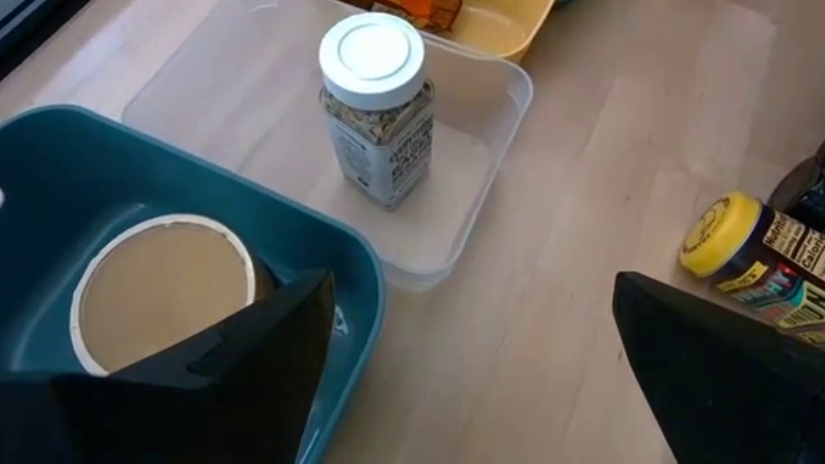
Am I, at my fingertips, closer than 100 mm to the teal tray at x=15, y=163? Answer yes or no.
no
